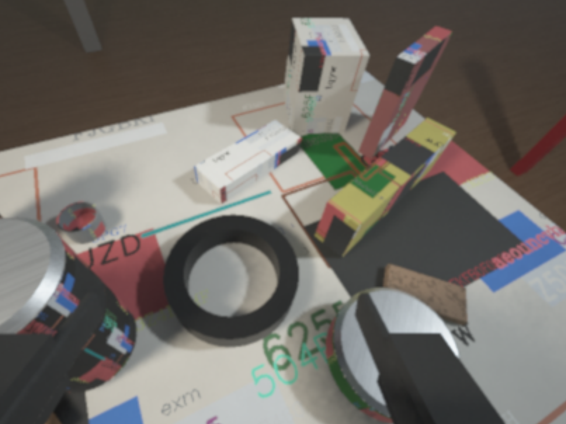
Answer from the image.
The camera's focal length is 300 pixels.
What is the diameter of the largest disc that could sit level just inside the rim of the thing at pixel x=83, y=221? 3.2 centimeters
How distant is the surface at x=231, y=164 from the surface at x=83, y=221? 15.1 centimeters
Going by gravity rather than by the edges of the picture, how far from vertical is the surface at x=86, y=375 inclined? 0 degrees
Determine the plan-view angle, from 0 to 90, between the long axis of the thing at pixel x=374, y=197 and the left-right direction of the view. 46 degrees
